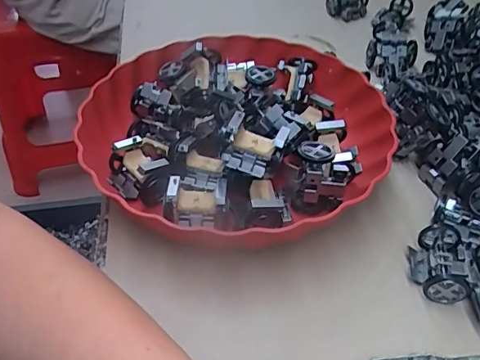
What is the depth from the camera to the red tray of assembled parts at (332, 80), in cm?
39.1
